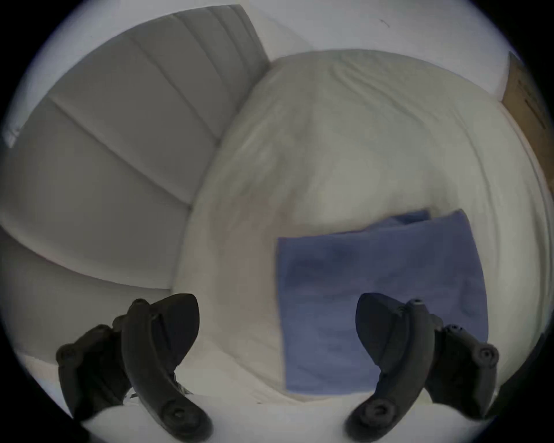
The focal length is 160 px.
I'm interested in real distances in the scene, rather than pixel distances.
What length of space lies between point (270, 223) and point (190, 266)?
139 mm

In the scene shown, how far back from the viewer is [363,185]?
0.600 ft

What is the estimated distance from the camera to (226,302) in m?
0.181

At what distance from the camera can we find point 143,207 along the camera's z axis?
196mm

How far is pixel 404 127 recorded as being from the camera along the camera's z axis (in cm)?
18.9

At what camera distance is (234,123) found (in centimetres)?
29.9

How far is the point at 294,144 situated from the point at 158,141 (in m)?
0.221

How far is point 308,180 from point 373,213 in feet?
0.298

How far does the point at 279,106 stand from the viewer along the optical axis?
0.912 feet

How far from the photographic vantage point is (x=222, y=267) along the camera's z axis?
0.198 metres

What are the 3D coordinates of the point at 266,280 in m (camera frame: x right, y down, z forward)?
(-0.012, 0.065, 0.176)

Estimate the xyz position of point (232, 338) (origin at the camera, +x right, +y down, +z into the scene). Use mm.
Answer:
(-56, 143, 165)

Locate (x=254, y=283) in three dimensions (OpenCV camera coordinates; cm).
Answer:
(-2.6, 7.0, 17.9)

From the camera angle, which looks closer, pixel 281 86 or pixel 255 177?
pixel 255 177

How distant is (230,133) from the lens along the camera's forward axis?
289 millimetres

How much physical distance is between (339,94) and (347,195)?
238mm

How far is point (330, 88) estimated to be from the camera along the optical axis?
26.1 cm

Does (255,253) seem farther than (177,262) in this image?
No

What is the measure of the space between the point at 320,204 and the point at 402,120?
0.228m

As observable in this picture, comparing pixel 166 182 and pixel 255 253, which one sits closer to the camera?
pixel 255 253

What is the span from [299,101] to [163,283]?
426 millimetres
